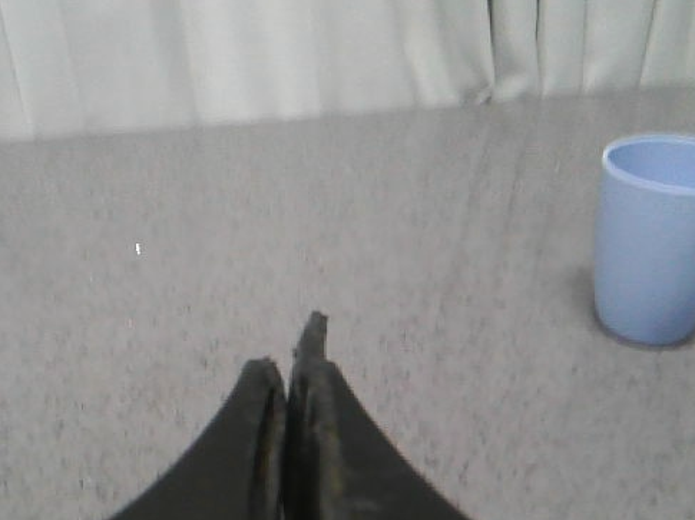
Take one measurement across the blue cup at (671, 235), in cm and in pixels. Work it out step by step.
Actual span ≈ 12.3 cm
Edge pixels: (661, 344), (682, 134)
Span in pixels = √((682 - 661)² + (344 - 134)²) = 211 px
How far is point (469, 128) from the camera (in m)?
0.751
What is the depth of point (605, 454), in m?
0.348
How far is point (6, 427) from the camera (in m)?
0.388
